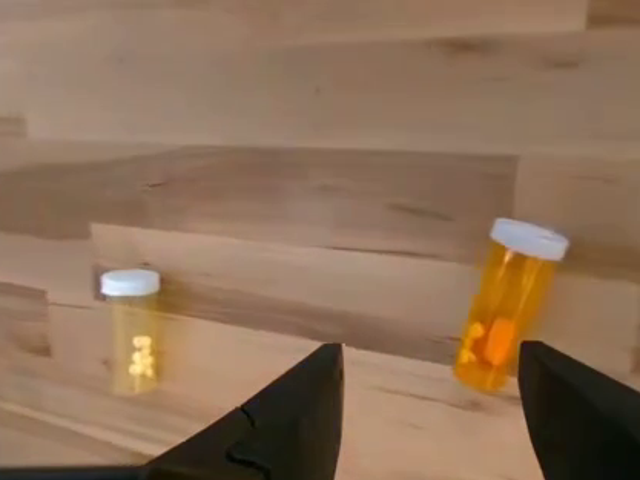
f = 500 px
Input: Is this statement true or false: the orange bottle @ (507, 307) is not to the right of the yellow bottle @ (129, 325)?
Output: false
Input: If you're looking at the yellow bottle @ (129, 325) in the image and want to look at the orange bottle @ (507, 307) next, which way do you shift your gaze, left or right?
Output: right
